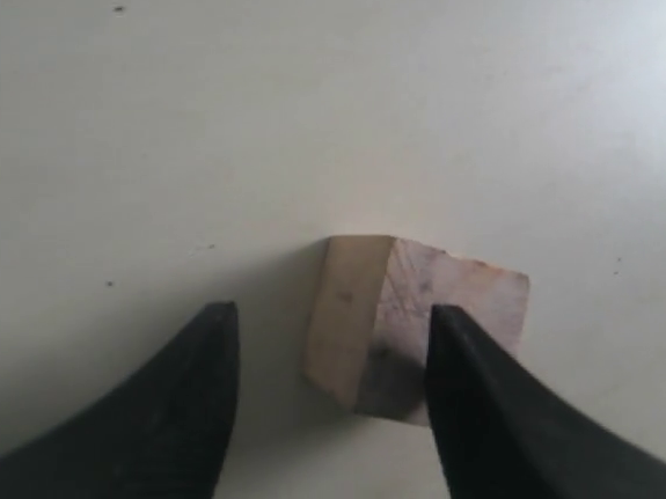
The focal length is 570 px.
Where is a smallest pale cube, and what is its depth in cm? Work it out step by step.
Pixel: (382, 281)
Opposite edges: (394, 419), (434, 247)
Apparent span = sqrt((434 - 394)**2 + (419 - 247)**2) = 177 px
Physical span ~ 3.8 cm
Distance = focal length * physical span / apparent span = 570 * 3.8 / 177 = 12.2 cm
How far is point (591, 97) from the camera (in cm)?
20.3
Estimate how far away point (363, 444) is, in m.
0.161
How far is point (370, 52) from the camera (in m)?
0.171
